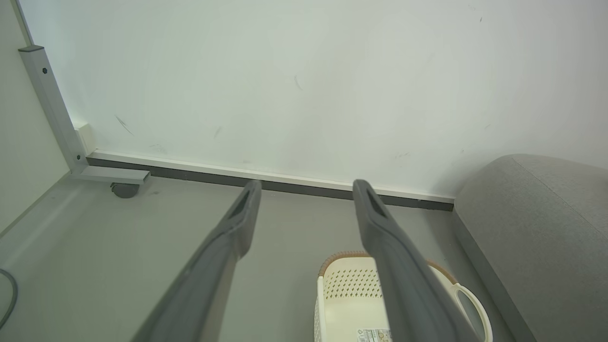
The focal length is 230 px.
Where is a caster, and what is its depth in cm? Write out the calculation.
Location: (125, 190)
Endpoints: (111, 190), (137, 191)
Apparent size = sqrt((137 - 111)**2 + (191 - 190)**2) = 26 px
Real size ~ 6.7 cm
Distance = focal length * real size / apparent size = 230 * 6.7 / 26 = 59.3 cm
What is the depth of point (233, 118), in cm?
62.9
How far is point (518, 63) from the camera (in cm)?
57.5
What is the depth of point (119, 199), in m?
0.629
